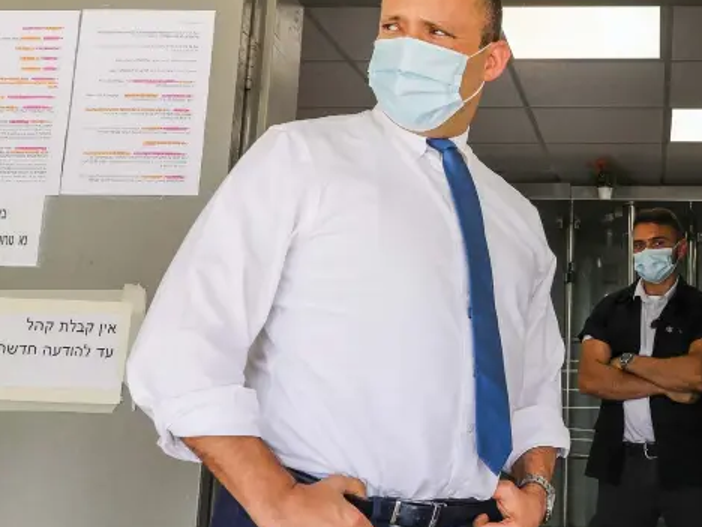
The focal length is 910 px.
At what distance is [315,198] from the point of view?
128cm

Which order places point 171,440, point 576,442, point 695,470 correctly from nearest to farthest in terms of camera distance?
point 171,440, point 695,470, point 576,442

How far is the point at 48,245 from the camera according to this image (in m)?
1.92

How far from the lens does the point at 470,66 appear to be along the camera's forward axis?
4.75 ft

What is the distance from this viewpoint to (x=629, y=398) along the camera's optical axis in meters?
3.10

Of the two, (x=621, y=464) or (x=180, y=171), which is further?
(x=621, y=464)

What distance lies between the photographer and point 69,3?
2.05 meters

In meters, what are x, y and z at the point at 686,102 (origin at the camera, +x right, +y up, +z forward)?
(1.78, 0.85, 4.82)

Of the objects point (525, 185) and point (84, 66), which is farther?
point (525, 185)

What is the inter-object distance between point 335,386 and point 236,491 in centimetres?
20

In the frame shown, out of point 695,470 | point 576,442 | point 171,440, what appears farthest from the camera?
point 576,442

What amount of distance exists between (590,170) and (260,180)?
5.08 metres

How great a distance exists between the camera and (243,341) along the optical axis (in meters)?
1.17

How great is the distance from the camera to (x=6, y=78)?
2.02 metres

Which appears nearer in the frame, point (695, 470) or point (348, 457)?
point (348, 457)

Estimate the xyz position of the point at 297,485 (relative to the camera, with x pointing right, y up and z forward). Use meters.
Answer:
(-0.06, -0.27, 1.10)

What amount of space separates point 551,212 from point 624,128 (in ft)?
2.56

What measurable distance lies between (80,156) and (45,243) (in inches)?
7.9

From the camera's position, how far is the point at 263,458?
110 cm

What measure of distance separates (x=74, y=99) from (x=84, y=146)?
0.11m

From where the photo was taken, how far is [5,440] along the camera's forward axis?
1846 millimetres

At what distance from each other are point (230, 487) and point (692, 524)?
2.24m

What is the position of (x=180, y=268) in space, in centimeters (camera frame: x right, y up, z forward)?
(-22, -1, 118)
